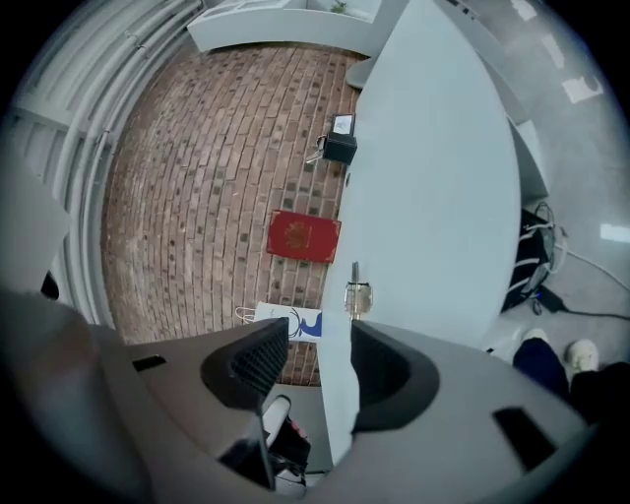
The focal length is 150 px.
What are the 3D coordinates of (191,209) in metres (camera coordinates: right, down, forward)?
(-0.605, -0.199, 0.587)

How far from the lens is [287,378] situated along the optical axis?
0.746 m

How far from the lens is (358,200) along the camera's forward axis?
1.349 feet

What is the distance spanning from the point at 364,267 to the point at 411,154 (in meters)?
0.236

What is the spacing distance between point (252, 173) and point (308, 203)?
290mm

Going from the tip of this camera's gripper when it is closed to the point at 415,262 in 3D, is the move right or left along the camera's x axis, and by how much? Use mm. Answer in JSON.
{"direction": "right", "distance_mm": 138}

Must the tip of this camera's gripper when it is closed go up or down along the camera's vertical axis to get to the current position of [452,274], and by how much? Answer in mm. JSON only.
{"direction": "up", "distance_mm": 29}

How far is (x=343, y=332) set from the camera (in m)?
0.362

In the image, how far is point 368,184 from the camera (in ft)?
1.167

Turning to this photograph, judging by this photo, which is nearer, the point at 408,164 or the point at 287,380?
the point at 408,164

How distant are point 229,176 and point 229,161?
0.075m

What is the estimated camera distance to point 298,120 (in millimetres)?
579

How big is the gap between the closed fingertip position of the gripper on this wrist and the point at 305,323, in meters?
0.526

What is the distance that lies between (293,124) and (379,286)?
2.534 feet

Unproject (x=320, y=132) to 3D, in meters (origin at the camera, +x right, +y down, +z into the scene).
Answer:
(0.022, -0.556, 0.595)

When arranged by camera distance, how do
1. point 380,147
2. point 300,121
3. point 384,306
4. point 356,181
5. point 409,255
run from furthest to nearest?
point 300,121 > point 356,181 > point 380,147 > point 384,306 > point 409,255

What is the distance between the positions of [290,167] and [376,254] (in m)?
0.550

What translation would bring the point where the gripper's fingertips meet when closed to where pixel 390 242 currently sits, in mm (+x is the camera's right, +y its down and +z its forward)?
(134, -66, 131)

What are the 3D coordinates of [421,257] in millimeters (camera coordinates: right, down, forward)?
(133, 9, 164)

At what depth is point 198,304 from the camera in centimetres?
64.5

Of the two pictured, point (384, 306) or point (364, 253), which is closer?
point (384, 306)

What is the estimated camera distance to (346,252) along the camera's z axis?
17.91 inches

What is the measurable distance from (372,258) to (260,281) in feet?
1.768

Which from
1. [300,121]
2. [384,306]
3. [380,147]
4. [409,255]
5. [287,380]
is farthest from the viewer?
[287,380]

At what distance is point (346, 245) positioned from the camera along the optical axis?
18.13 inches

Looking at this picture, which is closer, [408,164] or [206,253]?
[408,164]

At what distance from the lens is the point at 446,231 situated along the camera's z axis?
13.1cm
